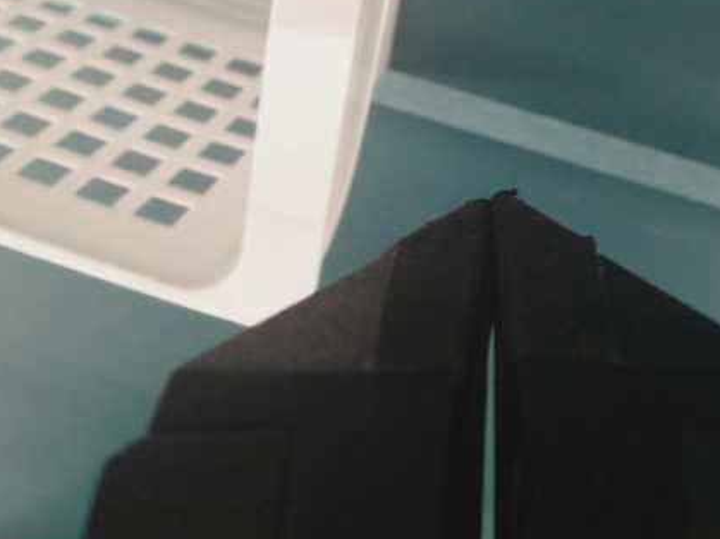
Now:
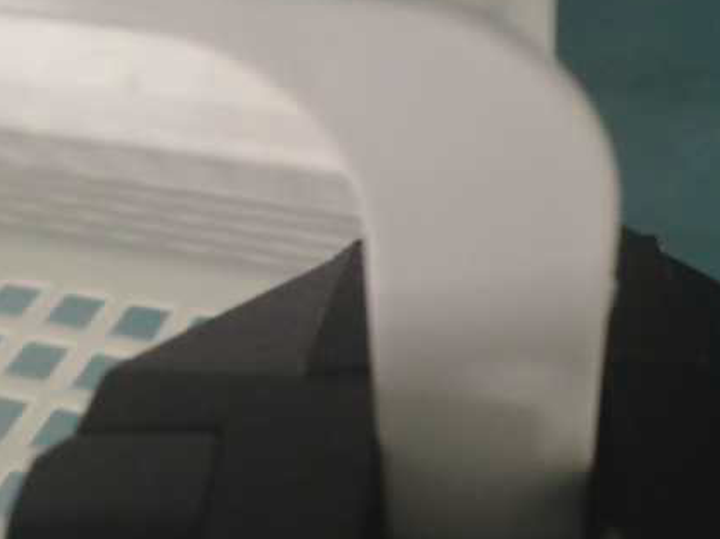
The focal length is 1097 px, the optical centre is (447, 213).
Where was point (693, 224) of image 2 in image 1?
[464, 33]
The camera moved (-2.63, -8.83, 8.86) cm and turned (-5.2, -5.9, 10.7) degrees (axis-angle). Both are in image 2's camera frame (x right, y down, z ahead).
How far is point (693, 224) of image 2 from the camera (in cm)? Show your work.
Match in image 1: (464, 33)
Lens distortion: small
Corrected for the turn = (464, 33) rotated by (5.2, 5.9, -10.7) degrees = (534, -83)
Parallax in y = -83 − 224 = -307 px
Pixels from centre = -83 − 213 = -296 px
Depth = (focal length × move down − pixels from centre × move ahead) / parallax = (1097 × (-8.83) − (-296) × 8.86) / (-307) = (-9686.51 − (-2622.56)) / (-307) = -7063.95 / (-307) = 23.0 cm
